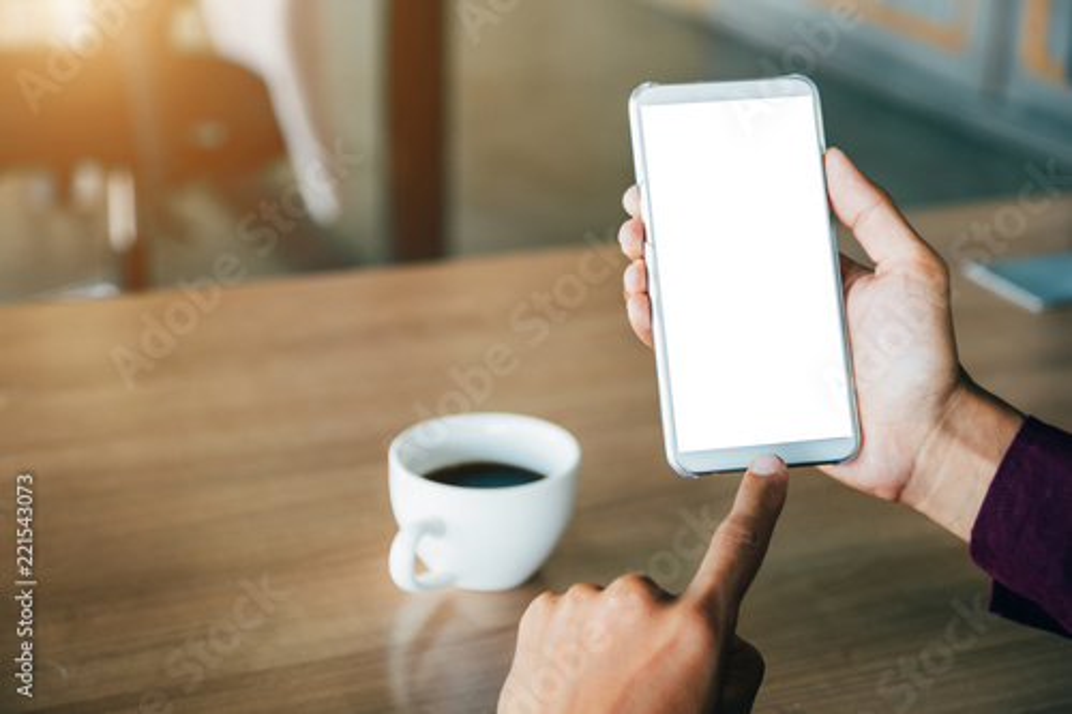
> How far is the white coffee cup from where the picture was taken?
~72.8 cm
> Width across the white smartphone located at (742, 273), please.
~8.0 cm
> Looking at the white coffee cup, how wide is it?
~8.9 cm
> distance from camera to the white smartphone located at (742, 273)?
~77.1 cm
